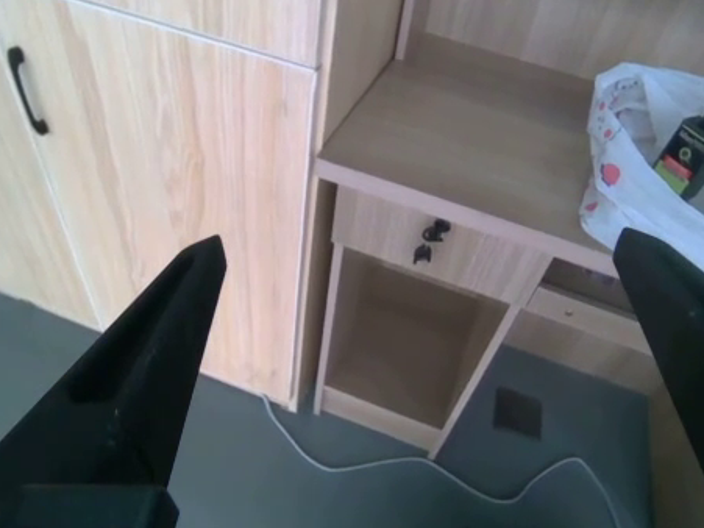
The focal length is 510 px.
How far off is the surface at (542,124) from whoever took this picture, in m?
0.689 meters.
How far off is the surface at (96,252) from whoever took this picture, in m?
0.815 meters.
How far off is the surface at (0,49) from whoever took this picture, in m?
0.610 meters.
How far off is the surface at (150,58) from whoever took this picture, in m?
0.553 meters.
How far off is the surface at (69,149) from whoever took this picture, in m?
0.681 meters.
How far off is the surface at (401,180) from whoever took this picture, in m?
0.566 meters.
